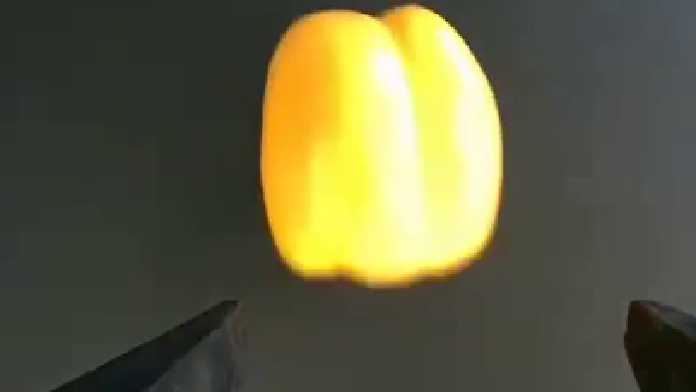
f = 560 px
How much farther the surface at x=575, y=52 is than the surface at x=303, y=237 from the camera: 8.1 centimetres.
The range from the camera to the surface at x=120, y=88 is 21.9 centimetres.
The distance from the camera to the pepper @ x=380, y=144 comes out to 13.8 centimetres.
